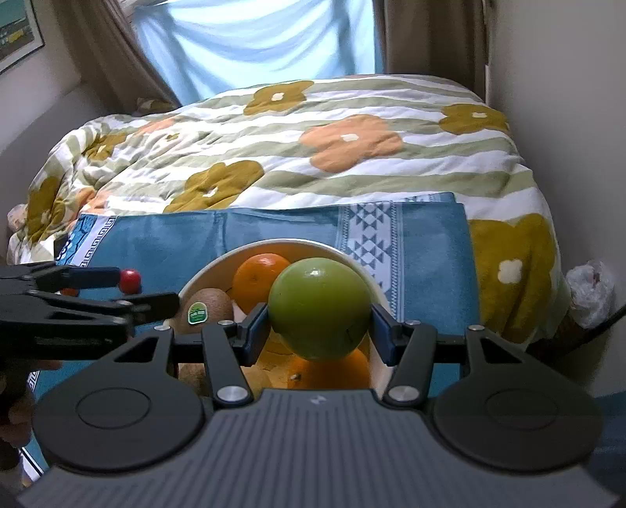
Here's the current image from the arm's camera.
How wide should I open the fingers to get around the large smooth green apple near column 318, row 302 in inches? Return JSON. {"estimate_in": 1.8}
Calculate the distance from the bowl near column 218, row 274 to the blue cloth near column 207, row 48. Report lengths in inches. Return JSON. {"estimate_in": 61.5}
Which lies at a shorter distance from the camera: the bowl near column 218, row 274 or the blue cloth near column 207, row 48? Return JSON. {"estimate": "bowl"}
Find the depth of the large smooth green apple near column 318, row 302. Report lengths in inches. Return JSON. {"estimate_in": 4.7}
